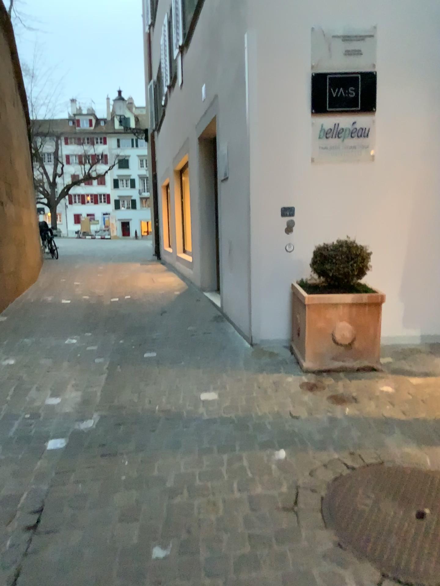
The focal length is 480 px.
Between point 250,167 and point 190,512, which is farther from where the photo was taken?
point 250,167

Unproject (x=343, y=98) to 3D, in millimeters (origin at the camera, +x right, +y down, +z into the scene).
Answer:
(980, -1480, 3807)

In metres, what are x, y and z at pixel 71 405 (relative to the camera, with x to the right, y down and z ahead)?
(-0.91, 0.73, 2.99)

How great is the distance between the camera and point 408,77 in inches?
149

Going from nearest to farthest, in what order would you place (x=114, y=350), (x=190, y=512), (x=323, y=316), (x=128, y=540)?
1. (x=128, y=540)
2. (x=190, y=512)
3. (x=323, y=316)
4. (x=114, y=350)

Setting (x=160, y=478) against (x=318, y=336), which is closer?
(x=160, y=478)

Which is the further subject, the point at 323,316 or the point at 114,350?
the point at 114,350

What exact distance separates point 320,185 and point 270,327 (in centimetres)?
122

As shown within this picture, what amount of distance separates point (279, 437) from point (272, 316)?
5.18 feet

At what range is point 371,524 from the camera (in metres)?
1.82

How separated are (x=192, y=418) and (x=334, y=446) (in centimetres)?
80

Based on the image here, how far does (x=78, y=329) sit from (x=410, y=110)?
11.4ft

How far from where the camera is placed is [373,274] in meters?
3.97

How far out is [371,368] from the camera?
3430mm

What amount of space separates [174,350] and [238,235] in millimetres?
1113

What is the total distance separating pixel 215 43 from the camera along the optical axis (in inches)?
183

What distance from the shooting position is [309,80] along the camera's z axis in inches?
149

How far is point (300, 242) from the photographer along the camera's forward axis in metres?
3.94

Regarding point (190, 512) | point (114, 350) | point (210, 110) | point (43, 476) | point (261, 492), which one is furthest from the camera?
point (210, 110)

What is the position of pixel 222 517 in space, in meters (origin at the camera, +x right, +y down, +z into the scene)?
(0.01, 0.89, 1.87)

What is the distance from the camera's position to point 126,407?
2.93 m

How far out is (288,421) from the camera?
105 inches

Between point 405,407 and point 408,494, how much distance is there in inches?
34.2
